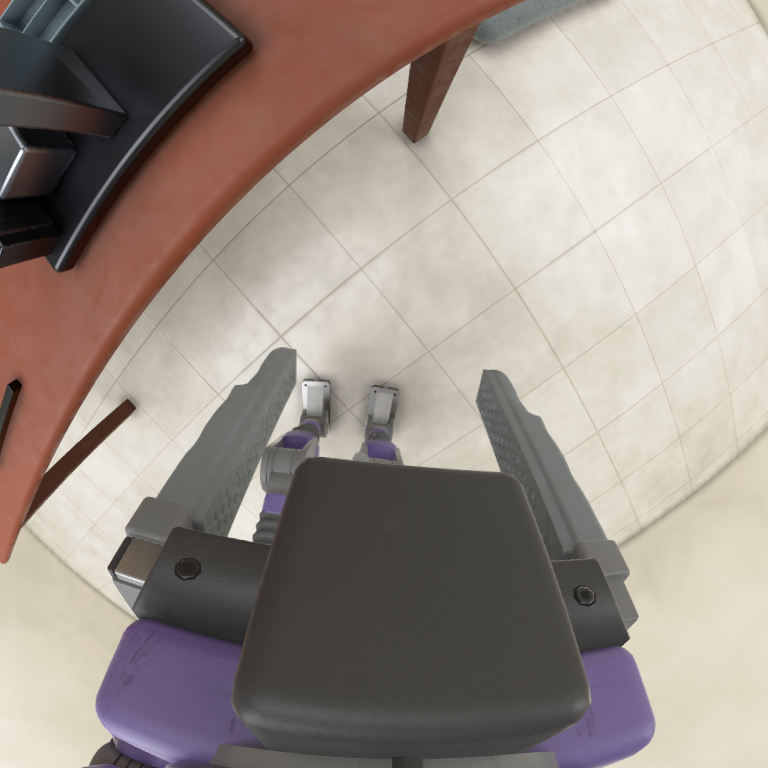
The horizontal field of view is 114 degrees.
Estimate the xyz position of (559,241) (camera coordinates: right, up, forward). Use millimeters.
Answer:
(484, 393, 944)

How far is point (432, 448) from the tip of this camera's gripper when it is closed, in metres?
1.087

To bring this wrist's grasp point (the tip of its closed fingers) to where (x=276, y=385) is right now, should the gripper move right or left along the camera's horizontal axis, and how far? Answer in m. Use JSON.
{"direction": "left", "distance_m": 0.040}

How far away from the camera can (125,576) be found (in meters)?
0.056

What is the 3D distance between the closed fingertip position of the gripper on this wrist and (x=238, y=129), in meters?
0.229

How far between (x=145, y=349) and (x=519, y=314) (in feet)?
3.825

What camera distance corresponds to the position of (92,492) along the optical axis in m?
1.391

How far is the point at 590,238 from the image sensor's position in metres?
0.934

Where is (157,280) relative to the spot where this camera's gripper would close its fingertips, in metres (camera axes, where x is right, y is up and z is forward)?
(-0.200, 0.087, 0.122)

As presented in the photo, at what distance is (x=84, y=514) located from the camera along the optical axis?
1.465m

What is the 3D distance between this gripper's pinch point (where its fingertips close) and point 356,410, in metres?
1.010

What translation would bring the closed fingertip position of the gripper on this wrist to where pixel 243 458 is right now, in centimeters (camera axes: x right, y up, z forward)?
(-4.1, -2.4, -6.8)

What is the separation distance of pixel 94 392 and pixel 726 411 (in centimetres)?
249.7

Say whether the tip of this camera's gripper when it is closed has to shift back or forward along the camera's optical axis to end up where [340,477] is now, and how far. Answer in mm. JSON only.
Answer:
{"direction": "back", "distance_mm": 122}

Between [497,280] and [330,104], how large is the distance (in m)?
0.845

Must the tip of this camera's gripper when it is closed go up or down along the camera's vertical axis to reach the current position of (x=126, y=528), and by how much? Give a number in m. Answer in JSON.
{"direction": "down", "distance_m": 0.034}

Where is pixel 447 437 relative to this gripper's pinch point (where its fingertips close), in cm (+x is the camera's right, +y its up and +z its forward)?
(19.9, -17.3, 103.8)

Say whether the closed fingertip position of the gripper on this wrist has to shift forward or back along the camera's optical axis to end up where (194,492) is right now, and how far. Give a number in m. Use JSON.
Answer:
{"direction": "back", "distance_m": 0.088}

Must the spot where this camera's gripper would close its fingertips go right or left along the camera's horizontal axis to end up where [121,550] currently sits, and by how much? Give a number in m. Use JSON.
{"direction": "left", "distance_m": 0.055}

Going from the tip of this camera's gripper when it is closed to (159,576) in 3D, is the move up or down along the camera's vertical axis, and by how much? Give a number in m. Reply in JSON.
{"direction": "down", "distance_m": 0.035}
